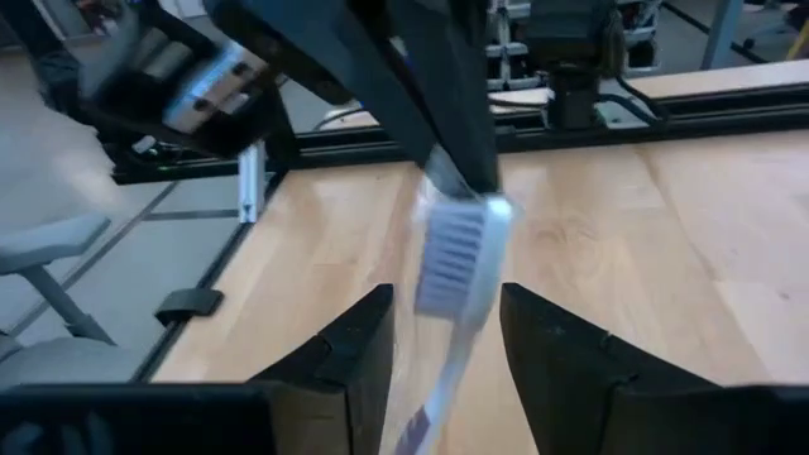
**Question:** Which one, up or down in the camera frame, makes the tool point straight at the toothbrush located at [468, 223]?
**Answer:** up

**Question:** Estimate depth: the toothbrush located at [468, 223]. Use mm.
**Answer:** roughly 84 mm

